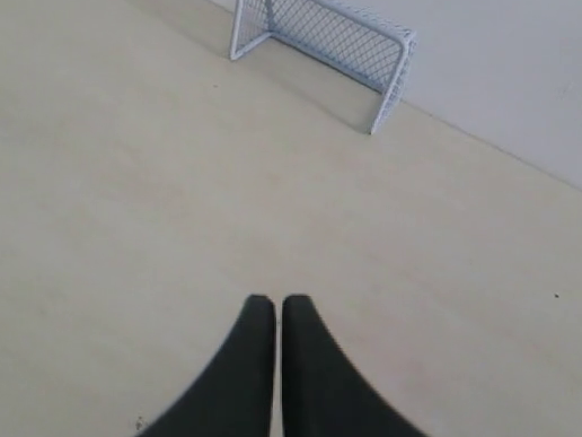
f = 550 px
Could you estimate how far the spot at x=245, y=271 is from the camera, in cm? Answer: Estimated at 47.8 centimeters.
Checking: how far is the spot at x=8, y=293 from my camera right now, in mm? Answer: Close to 423 millimeters.
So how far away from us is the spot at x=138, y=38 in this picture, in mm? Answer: 655 millimeters.
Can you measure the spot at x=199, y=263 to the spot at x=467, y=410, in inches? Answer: 9.5 inches
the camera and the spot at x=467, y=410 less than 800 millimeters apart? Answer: yes
